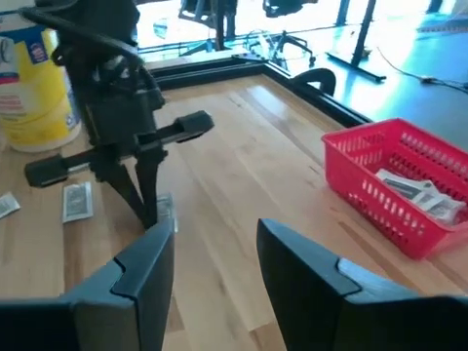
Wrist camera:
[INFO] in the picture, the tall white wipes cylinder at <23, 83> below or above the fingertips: above
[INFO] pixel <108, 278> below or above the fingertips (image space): below
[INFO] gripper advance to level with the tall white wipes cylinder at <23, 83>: 30.5 cm
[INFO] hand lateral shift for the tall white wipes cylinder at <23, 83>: 21.5 cm left
